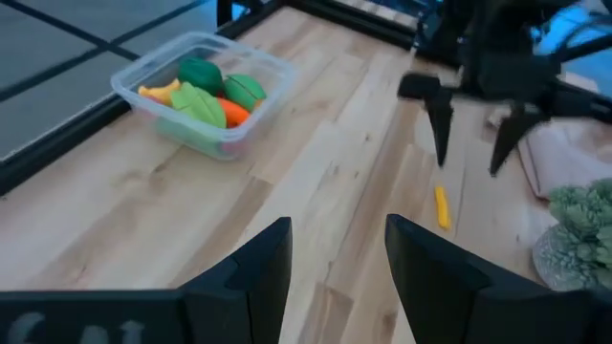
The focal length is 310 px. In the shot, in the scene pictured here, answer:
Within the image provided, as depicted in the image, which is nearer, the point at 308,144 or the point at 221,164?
the point at 221,164

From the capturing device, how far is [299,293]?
11.70 inches

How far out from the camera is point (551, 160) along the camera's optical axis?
0.457 m

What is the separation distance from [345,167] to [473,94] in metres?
0.171

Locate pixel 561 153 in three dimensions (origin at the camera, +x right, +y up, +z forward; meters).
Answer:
(0.388, 0.034, 0.470)

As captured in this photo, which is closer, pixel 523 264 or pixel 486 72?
pixel 486 72

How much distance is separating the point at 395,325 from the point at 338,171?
0.192 m

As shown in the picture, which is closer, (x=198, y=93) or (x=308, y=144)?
(x=198, y=93)

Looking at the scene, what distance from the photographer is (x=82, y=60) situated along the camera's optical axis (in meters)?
1.785

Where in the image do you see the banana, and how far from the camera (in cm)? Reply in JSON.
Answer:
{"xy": [440, 206], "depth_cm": 39.0}

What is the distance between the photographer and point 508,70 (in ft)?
0.928

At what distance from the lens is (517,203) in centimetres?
42.6

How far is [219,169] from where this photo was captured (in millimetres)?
377

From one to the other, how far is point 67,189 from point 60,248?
0.231ft

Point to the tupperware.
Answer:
(207, 91)

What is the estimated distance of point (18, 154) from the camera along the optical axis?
1.075ft

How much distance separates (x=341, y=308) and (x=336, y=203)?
122mm

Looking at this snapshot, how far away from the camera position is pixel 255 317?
0.205 feet

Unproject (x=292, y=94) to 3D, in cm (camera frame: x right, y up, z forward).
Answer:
(-2.7, 13.1, 49.9)
